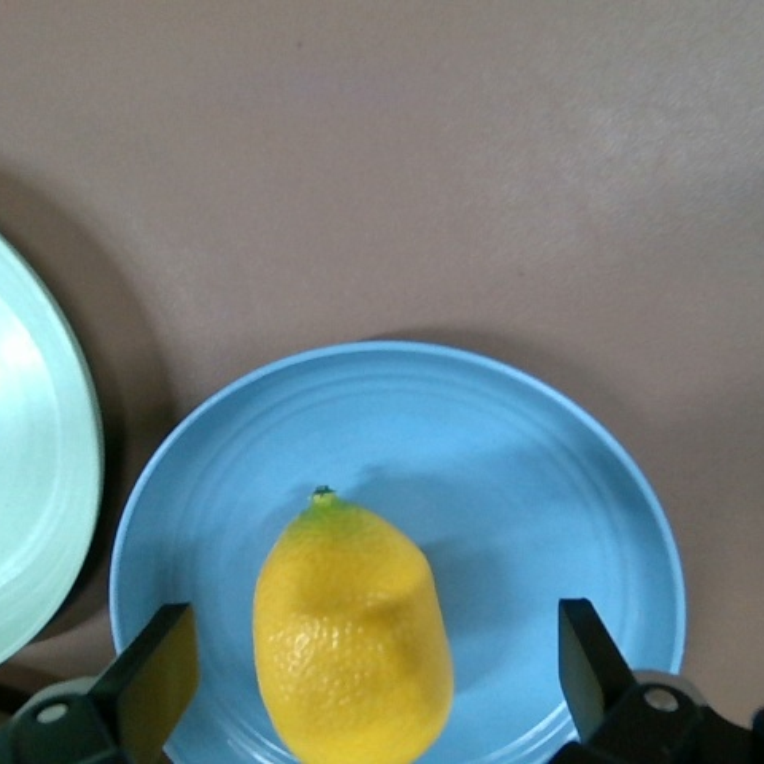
Would the horizontal pixel coordinate of the centre be smaller than that of the blue plate at pixel (x=527, y=508)?
[A] yes [B] no
A
If the blue plate at pixel (x=527, y=508) were pushed a little toward the left edge of the frame, would it get farther from the centre?
[A] no [B] yes
A
